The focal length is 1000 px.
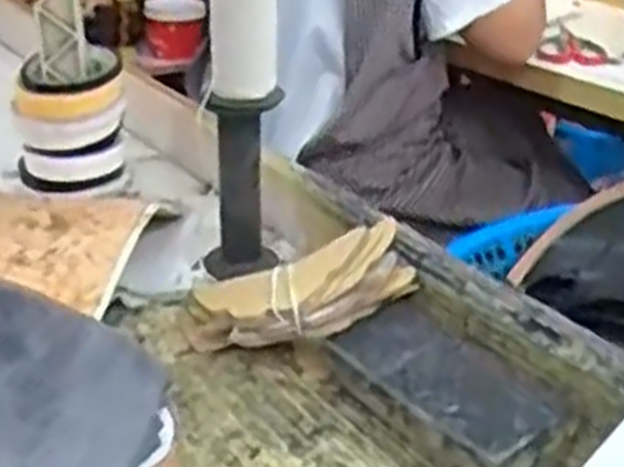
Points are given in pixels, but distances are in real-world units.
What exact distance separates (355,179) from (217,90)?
0.615 metres

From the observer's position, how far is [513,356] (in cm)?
64.5

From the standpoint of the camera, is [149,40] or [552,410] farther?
[149,40]

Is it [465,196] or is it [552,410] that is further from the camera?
[465,196]

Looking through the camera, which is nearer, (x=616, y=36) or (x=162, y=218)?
(x=162, y=218)

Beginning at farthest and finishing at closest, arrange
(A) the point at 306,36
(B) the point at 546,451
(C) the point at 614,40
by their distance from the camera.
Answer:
(C) the point at 614,40, (A) the point at 306,36, (B) the point at 546,451

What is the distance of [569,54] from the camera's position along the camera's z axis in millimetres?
1412

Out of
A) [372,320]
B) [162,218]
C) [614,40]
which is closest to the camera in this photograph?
[372,320]

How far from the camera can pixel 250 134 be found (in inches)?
29.57

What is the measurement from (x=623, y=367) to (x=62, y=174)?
52.7cm

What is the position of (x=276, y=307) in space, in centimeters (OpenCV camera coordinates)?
(-2.4, 5.0, 68.0)

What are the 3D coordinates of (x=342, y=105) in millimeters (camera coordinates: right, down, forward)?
(39, -163, 1274)

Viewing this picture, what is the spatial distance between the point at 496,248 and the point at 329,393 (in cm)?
51.1

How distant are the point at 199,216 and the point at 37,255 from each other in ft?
0.650

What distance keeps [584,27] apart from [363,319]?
3.315 feet

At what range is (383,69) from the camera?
4.163 feet

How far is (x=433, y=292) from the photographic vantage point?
690 millimetres

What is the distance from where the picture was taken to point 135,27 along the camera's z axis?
6.600ft

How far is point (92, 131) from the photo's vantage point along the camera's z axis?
884 millimetres

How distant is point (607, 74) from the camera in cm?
138.2

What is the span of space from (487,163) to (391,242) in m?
0.726

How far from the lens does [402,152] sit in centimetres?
135.1

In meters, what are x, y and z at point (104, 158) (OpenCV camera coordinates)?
(-0.187, -0.068, 0.900)
